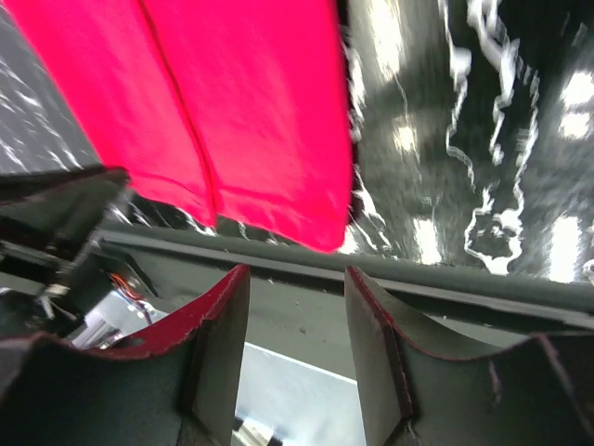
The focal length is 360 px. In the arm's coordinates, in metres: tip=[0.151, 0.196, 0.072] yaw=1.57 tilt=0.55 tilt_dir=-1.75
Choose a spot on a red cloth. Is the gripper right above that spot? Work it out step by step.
Red cloth: pixel (215, 99)
Spot straight below the gripper: (358, 193)
Error right in the image ≈ -0.083 m
Error up in the image ≈ 0.033 m
Image right, in the arm's axes = (cos(yaw), sin(yaw)) = (cos(1.57), sin(1.57)) = (0.001, 1.000)
Image up, in the arm's axes = (-sin(yaw), cos(yaw)) = (-1.000, 0.001)
Move = error right * image right + error up * image up = -0.083 * (0.001, 1.000) + 0.033 * (-1.000, 0.001) = (-0.033, -0.083) m
Target = tip + move = (0.151, 0.196) + (-0.033, -0.083) = (0.118, 0.113) m
Length of the move = sqrt((-0.033)^2 + (-0.083)^2) = 0.089 m
Lined up (within 0.02 m)? 0.089 >= 0.02, so no
